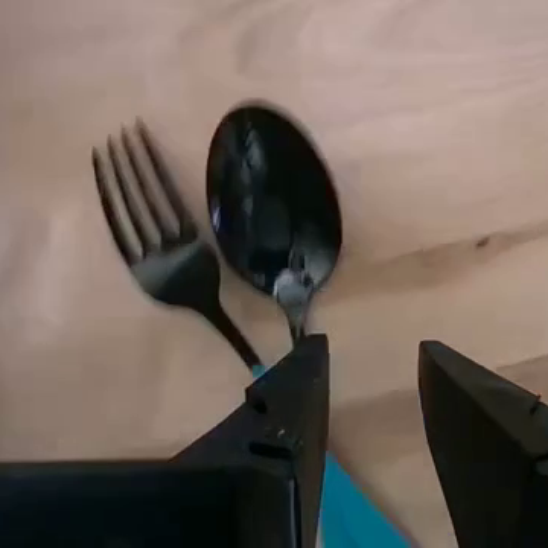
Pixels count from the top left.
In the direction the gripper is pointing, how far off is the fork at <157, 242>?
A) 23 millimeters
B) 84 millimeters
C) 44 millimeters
C) 44 millimeters
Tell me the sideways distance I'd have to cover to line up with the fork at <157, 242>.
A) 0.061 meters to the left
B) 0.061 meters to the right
A) 0.061 meters to the left
